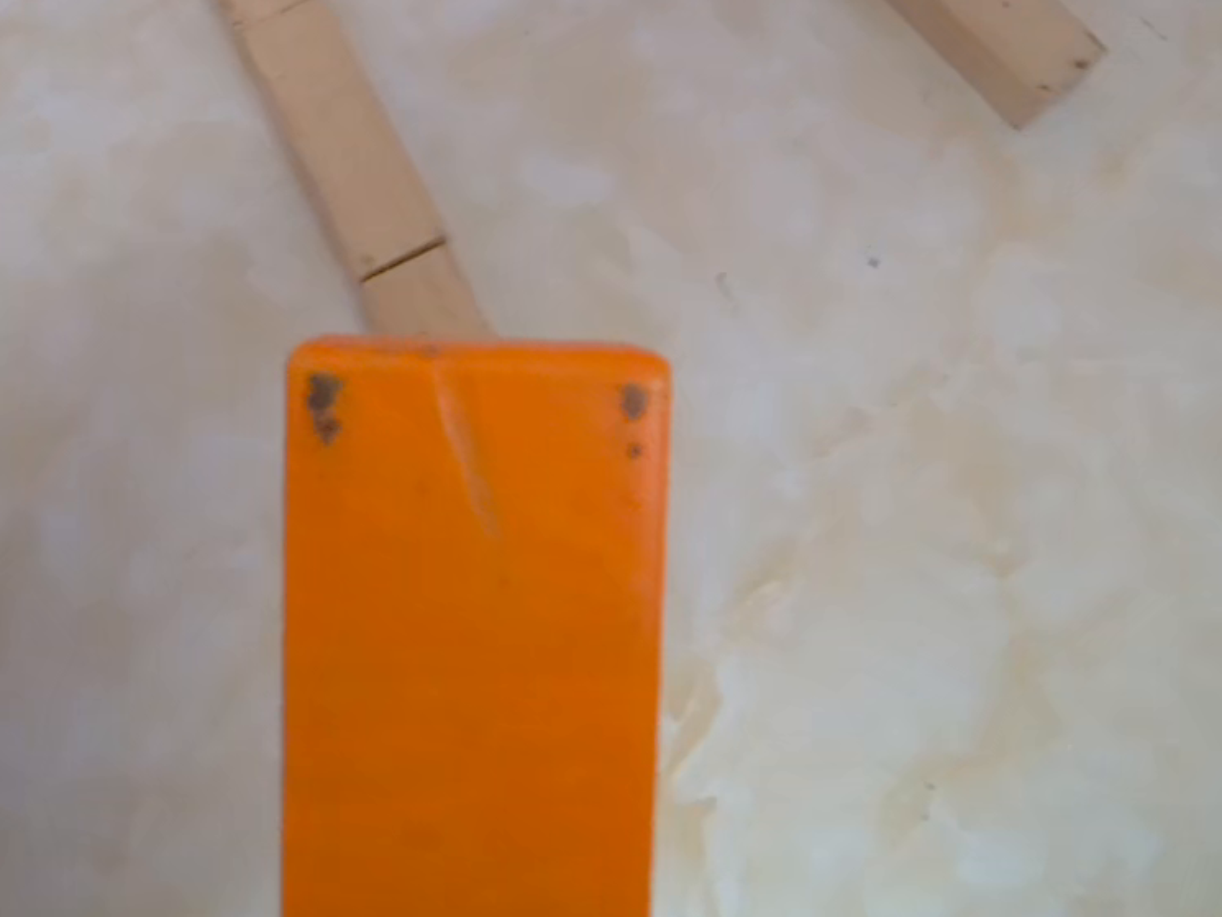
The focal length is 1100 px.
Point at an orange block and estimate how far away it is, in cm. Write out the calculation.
Pixel: (481, 463)
Opposite edges: (283, 846), (650, 853)
Span in the image = √((650 − 283)² + (853 − 846)²) = 367 px
Real span ≈ 2.7 cm
Depth = focal length × real span / span in the image = 1100 × 2.7 / 367 = 8.1 cm
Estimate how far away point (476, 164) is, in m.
0.294
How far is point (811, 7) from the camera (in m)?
0.307
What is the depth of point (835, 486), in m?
0.265
